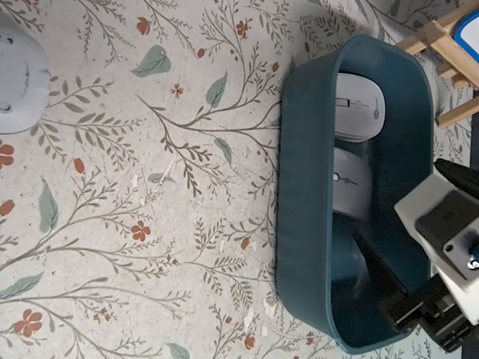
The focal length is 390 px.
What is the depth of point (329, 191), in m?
0.291
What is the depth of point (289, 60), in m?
0.365
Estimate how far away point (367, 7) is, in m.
0.437
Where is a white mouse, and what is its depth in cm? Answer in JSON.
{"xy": [358, 112], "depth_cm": 36.1}
